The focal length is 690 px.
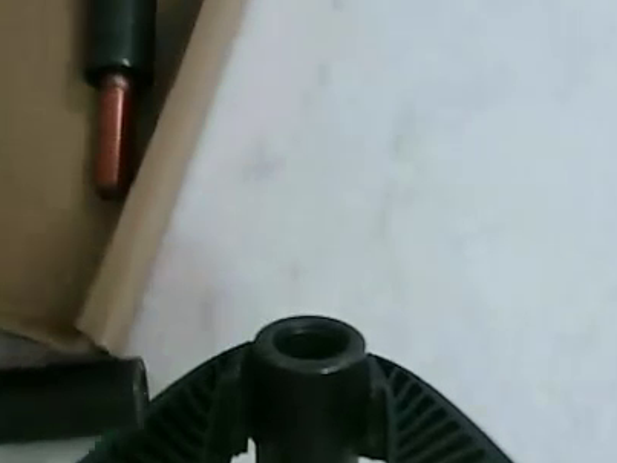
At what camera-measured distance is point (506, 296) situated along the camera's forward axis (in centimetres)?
18.9

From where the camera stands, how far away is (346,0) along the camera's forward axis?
207 millimetres

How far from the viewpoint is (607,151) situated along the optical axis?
201 mm

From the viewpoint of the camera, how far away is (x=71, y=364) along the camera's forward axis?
0.17m

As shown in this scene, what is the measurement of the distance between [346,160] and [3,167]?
0.09 meters

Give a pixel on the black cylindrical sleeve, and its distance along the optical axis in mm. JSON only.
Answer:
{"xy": [308, 426], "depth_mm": 115}

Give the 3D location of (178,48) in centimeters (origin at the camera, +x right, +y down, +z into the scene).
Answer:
(-3.6, -5.1, 19.5)

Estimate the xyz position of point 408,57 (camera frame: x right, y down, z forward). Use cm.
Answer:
(2.9, -5.1, 20.4)

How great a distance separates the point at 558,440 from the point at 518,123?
0.295ft

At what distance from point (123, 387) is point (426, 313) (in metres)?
0.08

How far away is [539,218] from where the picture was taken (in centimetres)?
19.5

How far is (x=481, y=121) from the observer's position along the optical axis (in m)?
0.20

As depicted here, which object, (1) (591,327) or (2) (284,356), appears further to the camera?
(1) (591,327)

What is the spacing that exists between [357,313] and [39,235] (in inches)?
3.33

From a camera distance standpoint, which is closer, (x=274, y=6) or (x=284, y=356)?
(x=284, y=356)

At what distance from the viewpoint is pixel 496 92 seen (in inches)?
8.00

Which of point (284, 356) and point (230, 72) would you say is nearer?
point (284, 356)

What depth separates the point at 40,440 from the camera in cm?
16.4
